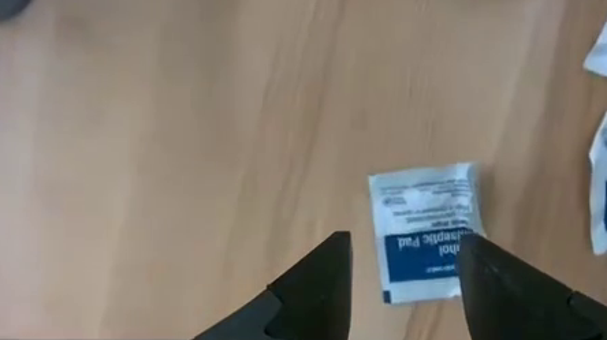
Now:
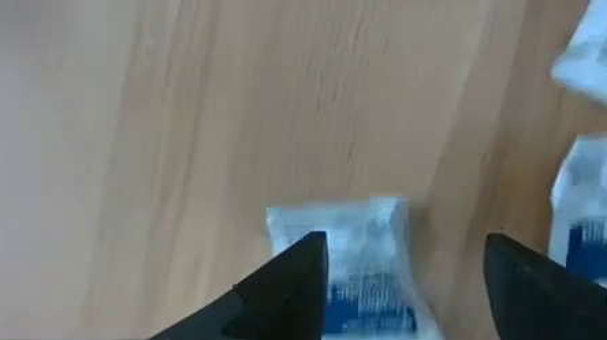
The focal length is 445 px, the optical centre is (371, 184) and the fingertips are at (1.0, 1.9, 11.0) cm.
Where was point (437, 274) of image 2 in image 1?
[502, 224]
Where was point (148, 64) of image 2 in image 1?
[283, 76]
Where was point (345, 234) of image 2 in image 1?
[429, 194]
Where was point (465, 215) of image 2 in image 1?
[523, 175]
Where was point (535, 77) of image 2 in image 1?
[570, 70]
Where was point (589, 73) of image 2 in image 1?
out of view
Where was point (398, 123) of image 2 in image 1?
[469, 106]
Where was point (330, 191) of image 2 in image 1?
[418, 159]
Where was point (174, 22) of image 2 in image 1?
[304, 44]
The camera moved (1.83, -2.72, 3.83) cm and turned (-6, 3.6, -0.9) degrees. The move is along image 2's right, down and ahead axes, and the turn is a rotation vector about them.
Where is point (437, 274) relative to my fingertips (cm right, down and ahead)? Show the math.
Same point in image 1: (502, 224)
Lens distortion: small
Without the rotation = (502, 224) rotated by (6, -3.6, 0.9) degrees = (471, 179)
Shift in y = 179 − 274 = -95 px
Pixels from centre = 179 − 184 = -5 px
Depth = (focal length × move down − pixels from centre × move ahead) ÷ shift = (445 × (-2.72) − (-5) × 3.83) ÷ (-95) = (-1210.4 − (-19.15)) ÷ (-95) = -1191.25 ÷ (-95) = 12.5 cm
Right of the camera = (x − centre x) × depth ÷ focal length = (437 − 371) × 12.5 ÷ 445 = 1.9 cm
Down from the camera = (y − centre y) × depth ÷ focal length = (274 − 184) × 12.5 ÷ 445 = 2.5 cm
From the fingertips = (right, down, depth) − fingertips = (1.9, 2.5, 12.5) − (1.0, 1.9, 11.0) = (0.9, 0.6, 1.5) cm
Between the fingers? maybe
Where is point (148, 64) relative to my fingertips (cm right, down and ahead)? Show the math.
Same point in image 1: (283, 76)
Lens distortion: small
Without the rotation = (283, 76) rotated by (6, -3.6, 0.9) degrees = (252, 21)
Shift in x = 252 − 148 = 104 px
Pixels from centre = 252 − 371 = -119 px
Depth = (focal length × move right − pixels from centre × move ahead) ÷ shift = (445 × 1.83 − (-119) × 3.83) ÷ 104 = (814.35 − (-455.77)) ÷ 104 = 1270.12 ÷ 104 = 12.2 cm
Right of the camera = (x − centre x) × depth ÷ focal length = (148 − 371) × 12.2 ÷ 445 = -6.1 cm
Down from the camera = (y − centre y) × depth ÷ focal length = (64 − 184) × 12.2 ÷ 445 = -3.3 cm
From the fingertips = (right, down, depth) − fingertips = (-6.1, -3.3, 12.2) − (1.0, 1.9, 11.0) = (-7.1, -5.2, 1.2) cm
Between the fingers? no
